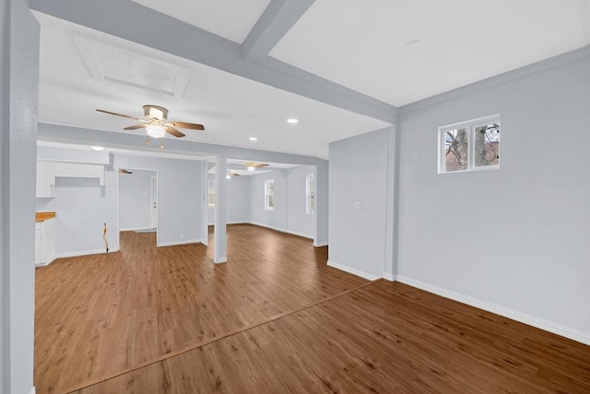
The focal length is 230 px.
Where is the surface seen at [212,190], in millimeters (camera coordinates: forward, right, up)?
(10502, -3829, 289)

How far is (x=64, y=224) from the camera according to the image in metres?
5.08

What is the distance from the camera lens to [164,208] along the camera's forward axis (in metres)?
6.23

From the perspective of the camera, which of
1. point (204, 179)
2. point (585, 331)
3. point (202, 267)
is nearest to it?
point (585, 331)

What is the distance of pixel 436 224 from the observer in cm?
305

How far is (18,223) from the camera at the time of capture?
1.17m

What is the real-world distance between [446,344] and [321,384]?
1.25 m

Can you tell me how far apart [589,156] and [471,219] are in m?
1.06

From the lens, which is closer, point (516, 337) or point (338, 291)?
point (516, 337)

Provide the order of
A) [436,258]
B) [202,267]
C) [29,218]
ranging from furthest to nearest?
1. [202,267]
2. [436,258]
3. [29,218]

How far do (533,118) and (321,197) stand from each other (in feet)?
15.3

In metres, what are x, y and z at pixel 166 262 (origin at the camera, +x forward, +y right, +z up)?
(4.75, -2.68, -1.37)

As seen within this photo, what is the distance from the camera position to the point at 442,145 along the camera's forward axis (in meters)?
3.05

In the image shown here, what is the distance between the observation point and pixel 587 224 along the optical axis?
202 centimetres

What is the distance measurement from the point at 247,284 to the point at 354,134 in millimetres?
3077

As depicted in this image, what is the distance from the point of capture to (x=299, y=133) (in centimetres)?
390

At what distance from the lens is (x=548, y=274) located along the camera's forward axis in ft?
7.27

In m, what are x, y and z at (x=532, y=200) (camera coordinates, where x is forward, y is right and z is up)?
(2.29, 2.38, -0.03)

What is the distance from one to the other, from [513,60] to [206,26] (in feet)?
9.23

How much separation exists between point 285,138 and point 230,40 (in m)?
2.48

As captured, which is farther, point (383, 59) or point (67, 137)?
point (67, 137)

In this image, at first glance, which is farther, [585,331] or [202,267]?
[202,267]

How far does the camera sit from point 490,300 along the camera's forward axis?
2597 millimetres
